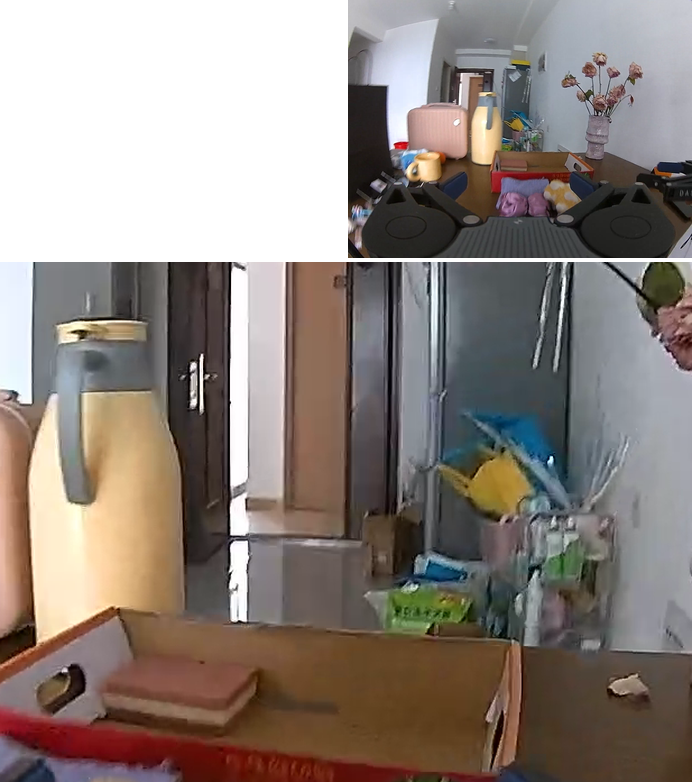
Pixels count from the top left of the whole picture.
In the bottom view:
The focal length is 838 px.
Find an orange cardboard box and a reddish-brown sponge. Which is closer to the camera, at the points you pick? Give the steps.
Orange cardboard box: at (278, 766), depth ≈ 42.8 cm
Reddish-brown sponge: at (179, 693), depth ≈ 61.3 cm
Compare the depths: 42.8 < 61.3
Closer to the camera: orange cardboard box
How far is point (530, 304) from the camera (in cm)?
297.5
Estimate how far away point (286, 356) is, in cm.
519.2
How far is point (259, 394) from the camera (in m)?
5.277
